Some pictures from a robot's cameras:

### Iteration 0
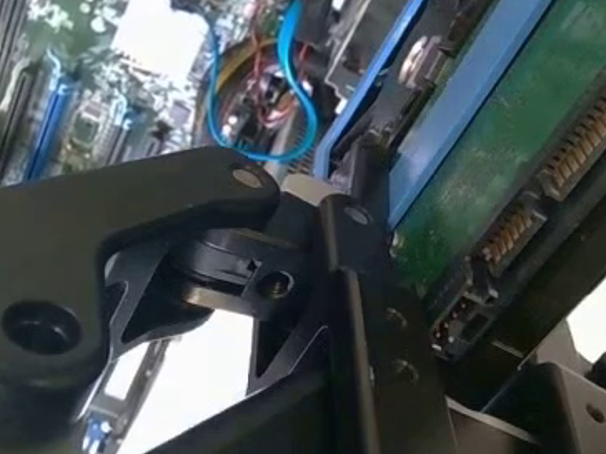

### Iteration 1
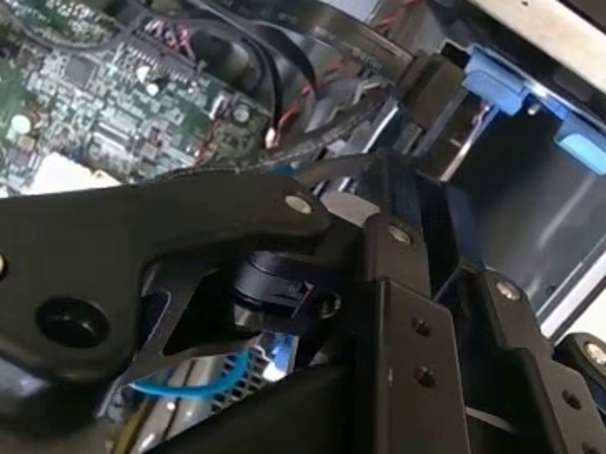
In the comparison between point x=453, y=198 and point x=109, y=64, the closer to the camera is point x=453, y=198.
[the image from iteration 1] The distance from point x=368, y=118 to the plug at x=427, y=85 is 6cm.
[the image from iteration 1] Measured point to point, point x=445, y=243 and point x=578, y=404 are 5cm apart.
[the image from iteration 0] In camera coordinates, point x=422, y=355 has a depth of 9cm.
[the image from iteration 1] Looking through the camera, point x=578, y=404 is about 9cm away.
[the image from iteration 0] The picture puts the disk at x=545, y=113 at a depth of 10cm.
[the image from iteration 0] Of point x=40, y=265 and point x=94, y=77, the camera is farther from point x=94, y=77.
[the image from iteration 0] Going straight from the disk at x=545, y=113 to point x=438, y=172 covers 3cm.
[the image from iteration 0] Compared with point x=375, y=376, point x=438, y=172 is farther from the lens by 5cm.
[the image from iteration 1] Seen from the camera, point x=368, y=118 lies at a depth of 19cm.
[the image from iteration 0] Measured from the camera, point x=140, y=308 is 10cm away.
